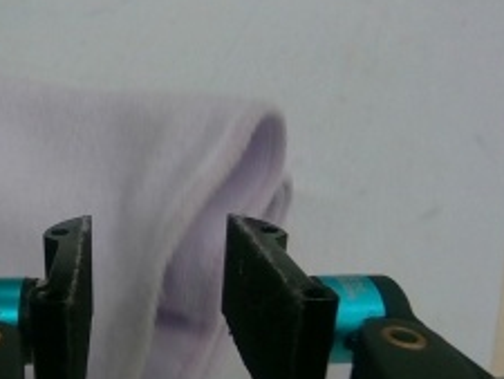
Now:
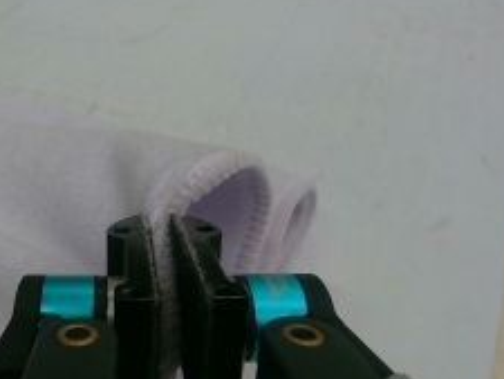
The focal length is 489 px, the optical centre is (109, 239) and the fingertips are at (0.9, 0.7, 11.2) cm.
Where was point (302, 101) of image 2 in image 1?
[279, 76]
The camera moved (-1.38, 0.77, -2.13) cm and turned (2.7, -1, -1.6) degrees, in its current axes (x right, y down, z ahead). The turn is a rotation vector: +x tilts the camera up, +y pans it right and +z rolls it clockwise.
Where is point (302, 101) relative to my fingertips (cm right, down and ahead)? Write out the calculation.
Same point in image 1: (279, 76)
Lens distortion: small
Without the rotation = (279, 76) rotated by (-2.7, 1, 1.6) degrees = (290, 105)
Parallax in x = 290 - 302 = -12 px
Pixels from centre = 290 - 109 = 181 px
Depth = (focal length * move right - pixels from centre * move ahead) / parallax = (489 * (-1.38) - 181 * (-2.13)) / (-12) = (-674.82 - (-385.53)) / (-12) = -289.29 / (-12) = 24.1 cm
Right of the camera = (x - centre x) * depth / focal length = (302 - 109) * 24.1 / 489 = 9.5 cm
Down from the camera = (y - centre y) * depth / focal length = (101 - 239) * 24.1 / 489 = -6.8 cm
Offset = (right, down, depth) - fingertips = (9.5, -6.8, 24.1) - (0.9, 0.7, 11.2) = (8.6, -7.5, 12.9) cm
Would closing now pinch that exact spot? no
